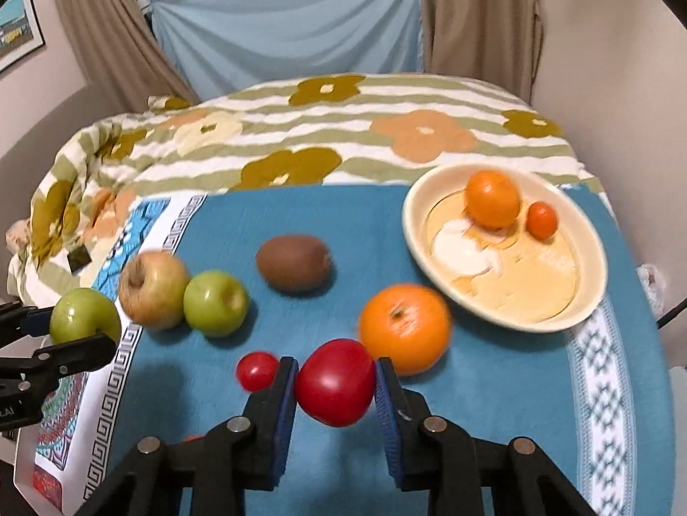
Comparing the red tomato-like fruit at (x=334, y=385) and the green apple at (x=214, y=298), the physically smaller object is the red tomato-like fruit.
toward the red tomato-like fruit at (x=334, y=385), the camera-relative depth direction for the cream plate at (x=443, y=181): closer
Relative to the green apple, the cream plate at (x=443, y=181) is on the right in the image.
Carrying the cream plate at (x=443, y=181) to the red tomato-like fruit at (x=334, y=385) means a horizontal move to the left in the frame.
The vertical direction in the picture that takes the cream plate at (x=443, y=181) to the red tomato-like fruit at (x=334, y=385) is down.
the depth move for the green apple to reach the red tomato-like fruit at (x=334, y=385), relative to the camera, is closer
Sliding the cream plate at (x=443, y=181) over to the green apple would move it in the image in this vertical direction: down.
